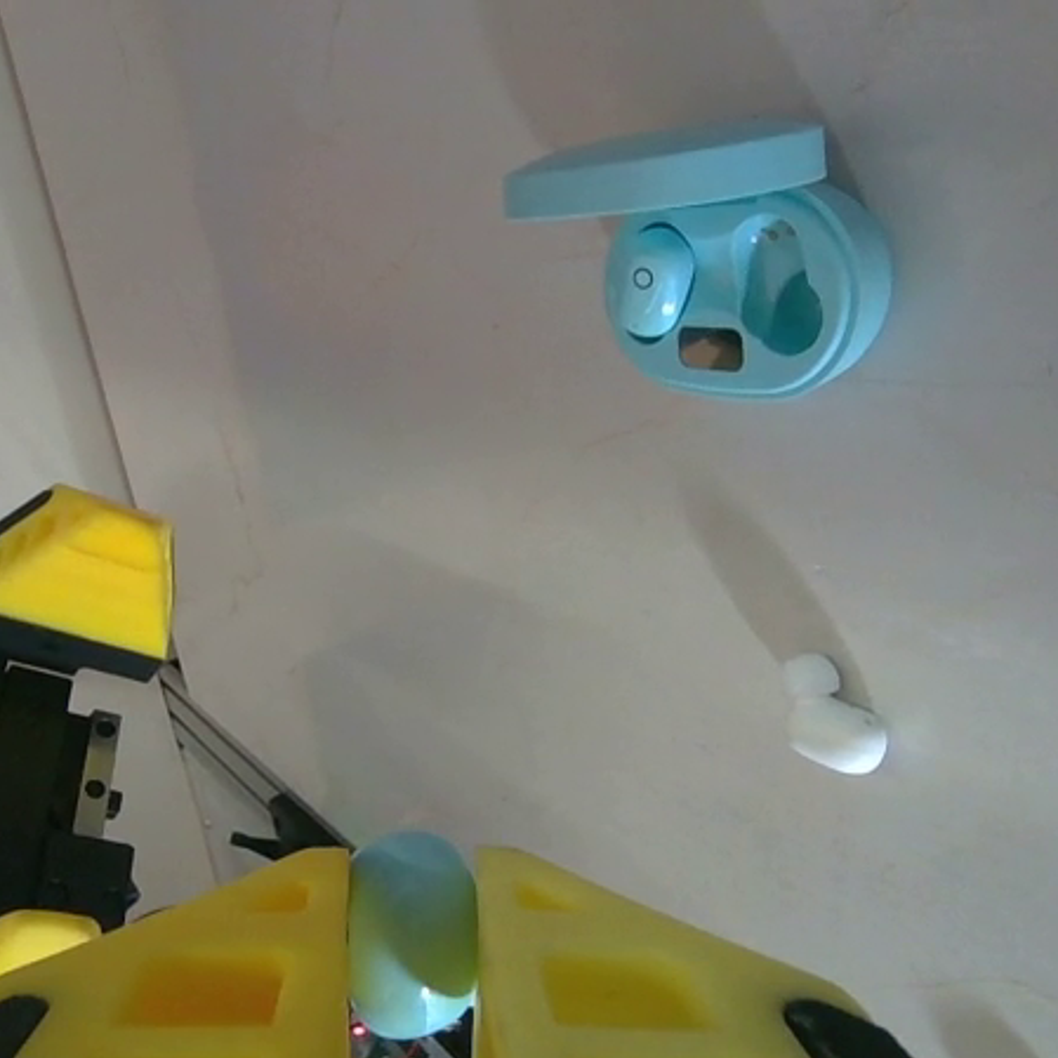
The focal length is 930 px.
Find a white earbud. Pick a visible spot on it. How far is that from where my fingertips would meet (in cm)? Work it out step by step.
Where the fingertips would meet: at (416, 896), depth ≈ 9.4 cm
White earbud: at (835, 731), depth ≈ 19.6 cm
Ahead = object depth − fingertip depth = 19.6 − 9.4 = 10.2 cm
Right of the fingertips ≈ 9.1 cm
Down from the fingertips ≈ 0.2 cm
Distance = √(ahead² + right² + down²) = √(10.2² + 9.1² + 0.2²) = 13.7 cm
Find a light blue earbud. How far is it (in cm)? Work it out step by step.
Location: (646, 288)
Edge pixels: (622, 328), (685, 242)
Size in the image = √((685 − 622)² + (328 − 242)²) = 107 px
Physical size ≈ 2.0 cm
Distance from the camera = focal length × physical size ÷ size in the image = 930 × 2.0 ÷ 107 = 17.4 cm
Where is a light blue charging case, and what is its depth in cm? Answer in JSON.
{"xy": [788, 295], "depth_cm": 16.8}
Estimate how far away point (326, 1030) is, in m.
0.06
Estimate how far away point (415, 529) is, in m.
0.34
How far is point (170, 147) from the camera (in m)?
0.41
